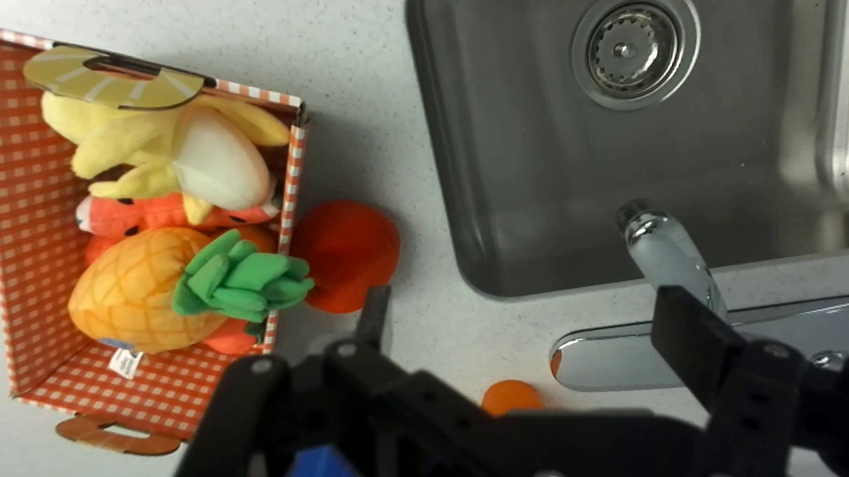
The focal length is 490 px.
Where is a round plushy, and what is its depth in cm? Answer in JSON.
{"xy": [119, 305], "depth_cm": 27.3}
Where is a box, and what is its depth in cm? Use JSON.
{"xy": [63, 379], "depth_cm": 36.7}
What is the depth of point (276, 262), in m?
0.243
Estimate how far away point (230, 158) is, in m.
0.281
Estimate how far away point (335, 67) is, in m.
0.338
